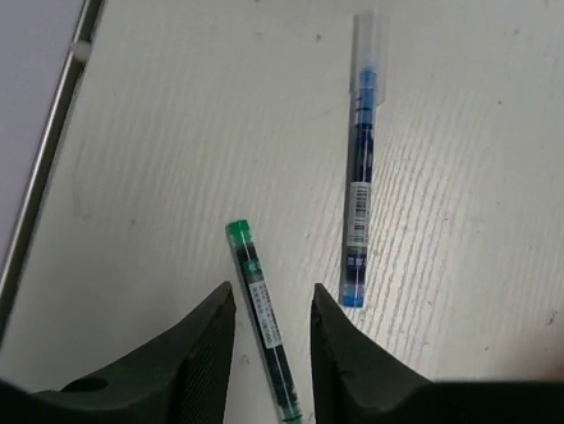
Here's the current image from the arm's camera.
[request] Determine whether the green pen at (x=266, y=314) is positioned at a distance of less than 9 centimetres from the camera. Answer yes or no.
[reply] No.
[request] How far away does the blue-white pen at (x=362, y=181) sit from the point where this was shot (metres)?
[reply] I'd estimate 0.231 metres.
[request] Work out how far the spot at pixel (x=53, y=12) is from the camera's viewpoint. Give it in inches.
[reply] It's 9.3 inches away.
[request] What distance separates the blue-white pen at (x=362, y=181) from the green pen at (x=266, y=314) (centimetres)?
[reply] Roughly 7.5 centimetres in a straight line.
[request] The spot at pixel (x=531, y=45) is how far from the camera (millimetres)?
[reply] The depth is 253 millimetres.
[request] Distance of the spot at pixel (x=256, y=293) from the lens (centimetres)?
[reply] Somewhere near 22.6 centimetres.
